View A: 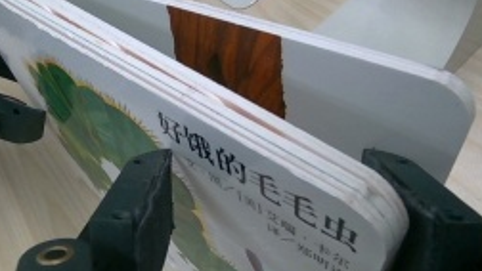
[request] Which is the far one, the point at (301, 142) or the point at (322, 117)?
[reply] the point at (322, 117)
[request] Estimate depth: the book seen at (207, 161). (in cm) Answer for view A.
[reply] 9.2 centimeters
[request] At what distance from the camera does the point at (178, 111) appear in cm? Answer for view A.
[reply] 8.8 centimeters
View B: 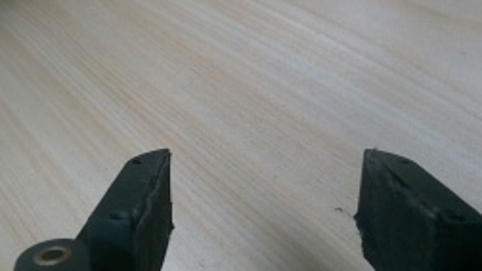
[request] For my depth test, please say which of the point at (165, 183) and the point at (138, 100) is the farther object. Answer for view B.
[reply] the point at (138, 100)
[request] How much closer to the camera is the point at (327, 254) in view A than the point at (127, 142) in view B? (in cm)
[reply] 9.9 centimeters
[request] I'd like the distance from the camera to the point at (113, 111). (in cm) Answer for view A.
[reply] 12.3 centimeters
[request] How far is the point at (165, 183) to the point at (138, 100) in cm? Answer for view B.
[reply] 10.2 centimeters
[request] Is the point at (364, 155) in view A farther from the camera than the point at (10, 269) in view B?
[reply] nope
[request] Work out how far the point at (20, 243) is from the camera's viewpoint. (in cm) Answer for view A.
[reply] 22.9 centimeters
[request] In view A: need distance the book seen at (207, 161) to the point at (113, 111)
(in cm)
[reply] 4.5 centimeters
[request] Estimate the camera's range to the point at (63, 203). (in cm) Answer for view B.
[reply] 17.6 centimeters
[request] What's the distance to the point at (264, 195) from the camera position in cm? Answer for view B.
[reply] 15.3 centimeters
